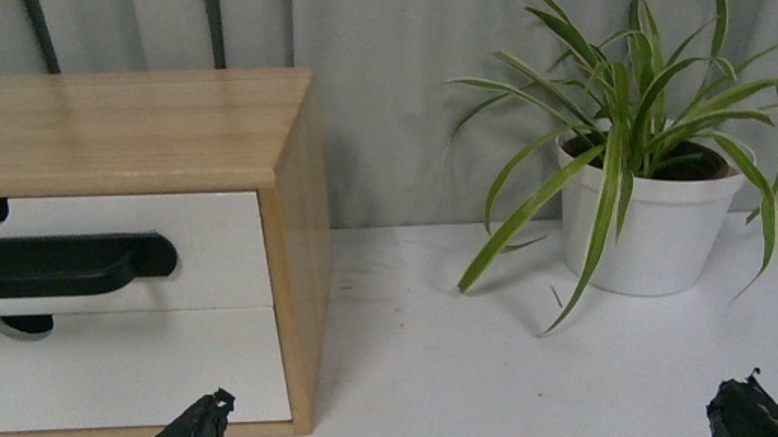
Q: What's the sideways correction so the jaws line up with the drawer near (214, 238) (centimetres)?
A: 11 cm to the left
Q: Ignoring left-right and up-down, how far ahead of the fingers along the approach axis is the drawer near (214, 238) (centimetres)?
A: about 23 cm
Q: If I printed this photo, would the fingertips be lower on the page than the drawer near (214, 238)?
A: yes
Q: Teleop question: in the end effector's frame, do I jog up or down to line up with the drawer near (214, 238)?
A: down
